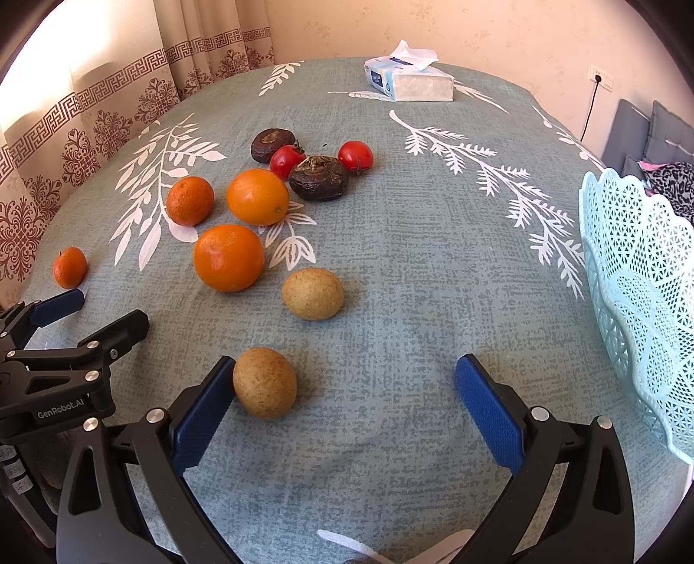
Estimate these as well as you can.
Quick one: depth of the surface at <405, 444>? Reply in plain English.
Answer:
The surface at <405, 444> lies at roughly 8.8 cm from the camera.
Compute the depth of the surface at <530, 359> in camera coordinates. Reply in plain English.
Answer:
Along the camera's viewing axis, the surface at <530, 359> is 10.3 cm out.
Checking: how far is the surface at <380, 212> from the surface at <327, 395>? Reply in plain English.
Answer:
The distance of the surface at <380, 212> from the surface at <327, 395> is about 11.3 cm.
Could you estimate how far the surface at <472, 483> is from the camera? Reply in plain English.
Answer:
Measured from the camera, the surface at <472, 483> is 7.4 cm away.
